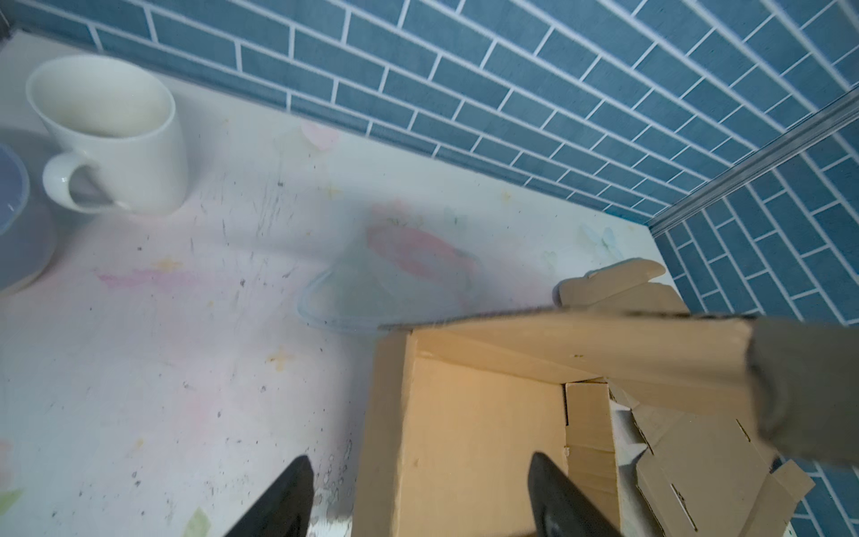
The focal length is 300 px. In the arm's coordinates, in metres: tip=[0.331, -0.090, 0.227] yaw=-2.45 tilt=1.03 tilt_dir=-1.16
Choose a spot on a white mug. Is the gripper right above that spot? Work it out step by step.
White mug: at (105, 107)
Spot straight below the gripper: (312, 471)
Error right in the picture ≈ -0.216 m
Error up in the picture ≈ 0.254 m
Picture right, in the arm's axes = (cos(yaw), sin(yaw)) = (cos(-2.45), sin(-2.45)) = (-0.770, -0.638)
Picture up, in the arm's axes = (-sin(yaw), cos(yaw)) = (0.638, -0.770)
Move = error right × picture right + error up × picture up = -0.216 × (-0.770, -0.638) + 0.254 × (0.638, -0.770) = (0.328, -0.058) m
New position = tip + move = (0.331, -0.090) + (0.328, -0.058) = (0.659, -0.148) m
Distance to move = √(0.328² + (-0.058)²) = 0.333 m
Lined up (within 0.02 m)? 0.333 ≥ 0.02, so no
